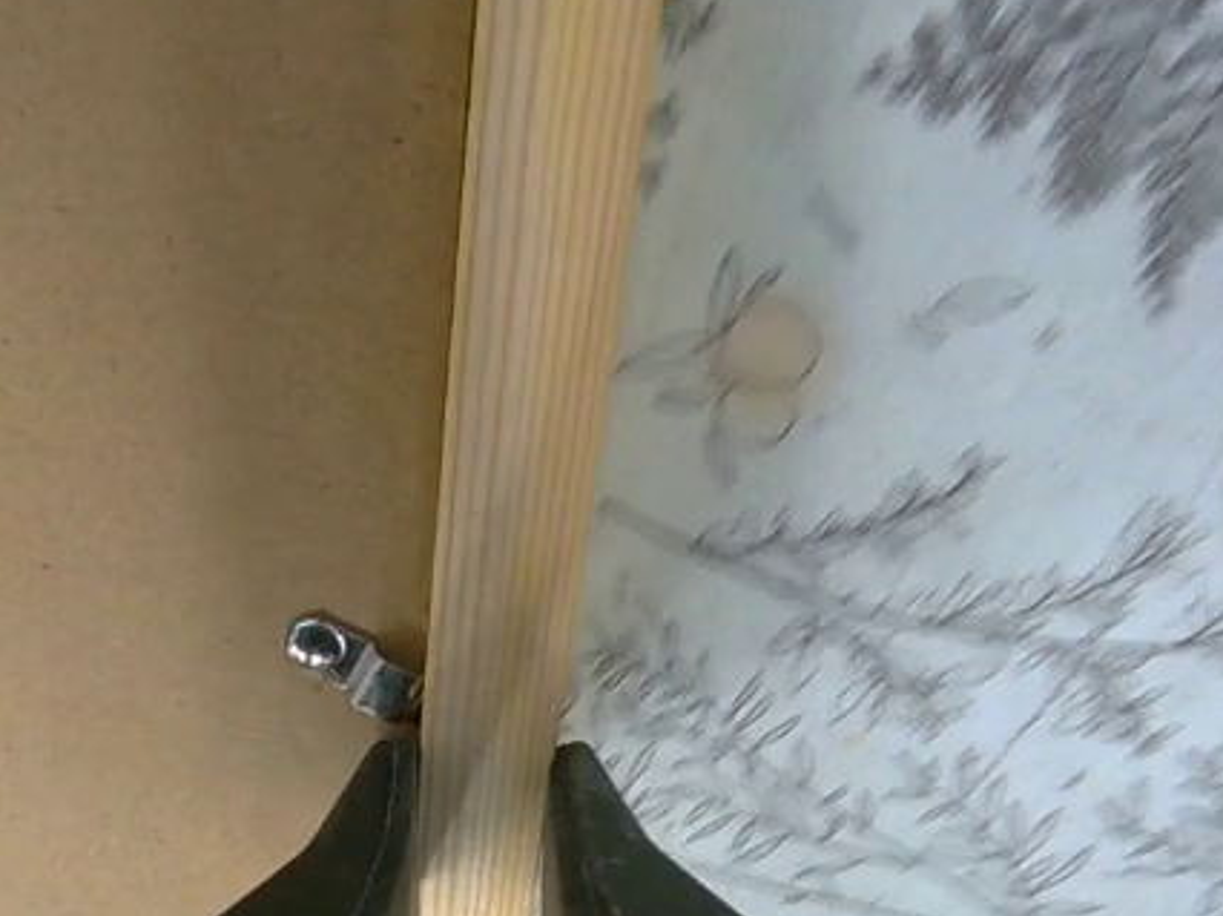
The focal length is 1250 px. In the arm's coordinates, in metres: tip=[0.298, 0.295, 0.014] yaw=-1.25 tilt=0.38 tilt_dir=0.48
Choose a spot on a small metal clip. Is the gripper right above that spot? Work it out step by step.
Small metal clip: pixel (331, 647)
Where the gripper would land: (484, 769)
Offset right in the picture ≈ -0.017 m
Offset up in the picture ≈ 0.015 m
Picture right, in the arm's axes = (cos(yaw), sin(yaw)) = (cos(-1.25), sin(-1.25)) = (0.315, -0.949)
Picture up, in the arm's axes = (-sin(yaw), cos(yaw)) = (0.949, 0.315)
Move = offset right · picture right + offset up · picture up = -0.017 · (0.315, -0.949) + 0.015 · (0.949, 0.315) = (0.009, 0.021) m
Goal = tip + move = (0.298, 0.295) + (0.009, 0.021) = (0.307, 0.316) m
Length of the move = √(0.009² + 0.021²) = 0.023 m
Lined up (within 0.02 m)? 0.023 ≥ 0.02, so no
